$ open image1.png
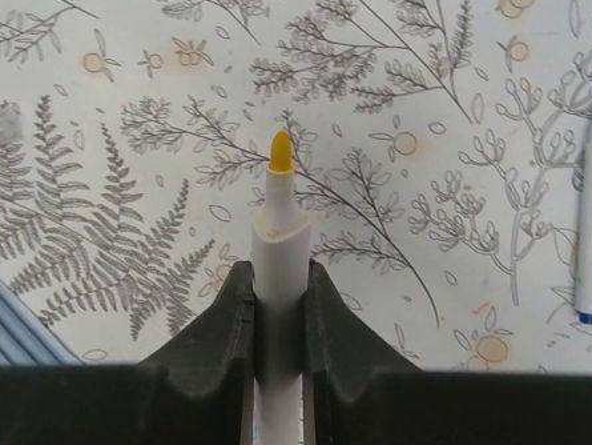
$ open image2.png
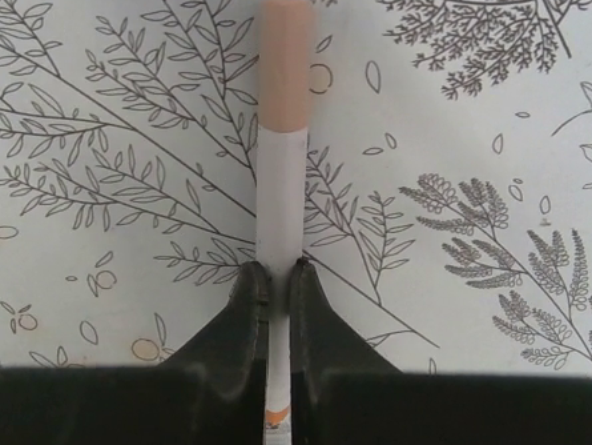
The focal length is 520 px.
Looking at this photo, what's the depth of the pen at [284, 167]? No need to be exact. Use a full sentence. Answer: From where the picture was taken, the pen at [284, 167] is about 5 inches away.
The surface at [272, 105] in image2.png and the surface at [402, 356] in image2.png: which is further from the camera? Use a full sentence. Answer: Between the surface at [272, 105] in image2.png and the surface at [402, 356] in image2.png, the greater distance from the camera belongs to the surface at [402, 356] in image2.png.
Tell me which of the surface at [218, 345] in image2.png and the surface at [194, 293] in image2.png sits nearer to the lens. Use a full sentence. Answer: The nearer to the camera, of the surface at [218, 345] in image2.png and the surface at [194, 293] in image2.png, is the surface at [218, 345] in image2.png.
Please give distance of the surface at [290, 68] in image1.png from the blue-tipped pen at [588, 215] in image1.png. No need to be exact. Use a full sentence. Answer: The vector from the surface at [290, 68] in image1.png to the blue-tipped pen at [588, 215] in image1.png has a length of 5 inches.
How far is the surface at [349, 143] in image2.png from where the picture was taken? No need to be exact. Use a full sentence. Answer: The distance from the camera to the surface at [349, 143] in image2.png is 5 inches.
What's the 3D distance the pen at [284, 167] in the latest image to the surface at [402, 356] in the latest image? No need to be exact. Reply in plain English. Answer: Straight-line distance, the pen at [284, 167] in the latest image to the surface at [402, 356] in the latest image: 3 inches.
